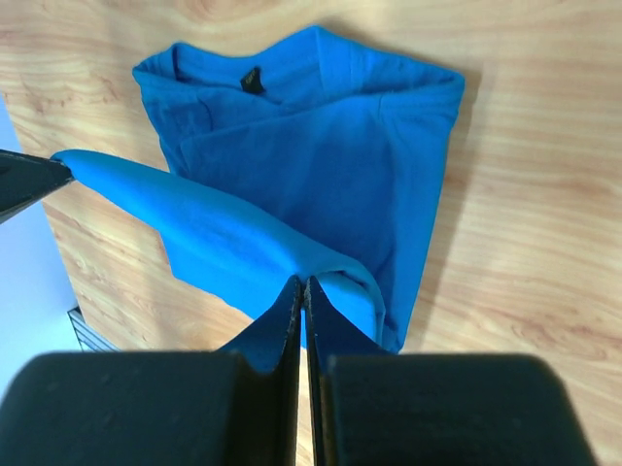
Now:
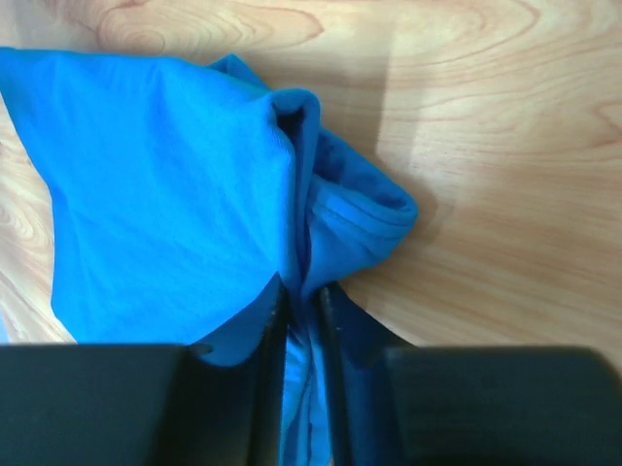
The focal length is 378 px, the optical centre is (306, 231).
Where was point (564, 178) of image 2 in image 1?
[540, 26]
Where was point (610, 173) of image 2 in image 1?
[566, 18]
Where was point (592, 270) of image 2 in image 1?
[557, 81]
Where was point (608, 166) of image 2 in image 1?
[565, 14]
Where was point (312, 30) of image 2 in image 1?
out of view
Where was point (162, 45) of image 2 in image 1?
out of view
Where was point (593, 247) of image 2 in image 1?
[557, 66]
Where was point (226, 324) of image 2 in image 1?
on the gripper
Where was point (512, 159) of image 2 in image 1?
[510, 20]
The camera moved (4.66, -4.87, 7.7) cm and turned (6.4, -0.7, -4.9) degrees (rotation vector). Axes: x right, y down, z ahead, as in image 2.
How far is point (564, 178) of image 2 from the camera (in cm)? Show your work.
Same point in image 1: (540, 26)
Lens distortion: small
Without the rotation = (540, 26) rotated by (-6.4, 0.7, 4.9) degrees = (549, 96)
Parallax in y = 96 - 178 = -82 px
Pixels from centre = 96 - 231 = -135 px
Depth = (focal length · move down - pixels from centre · move ahead) / parallax = (378 · (-4.87) - (-135) · 7.7) / (-82) = (-1840.86 - (-1039.5)) / (-82) = -801.36 / (-82) = 9.8 cm
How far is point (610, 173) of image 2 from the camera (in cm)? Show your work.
Same point in image 1: (566, 18)
Lens distortion: small
Without the rotation = (566, 18) rotated by (-6.4, 0.7, 4.9) degrees = (574, 91)
Parallax in y = 91 - 173 = -82 px
Pixels from centre = 91 - 231 = -140 px
Depth = (focal length · move down - pixels from centre · move ahead) / parallax = (378 · (-4.87) - (-140) · 7.7) / (-82) = (-1840.86 - (-1078)) / (-82) = -762.86 / (-82) = 9.3 cm
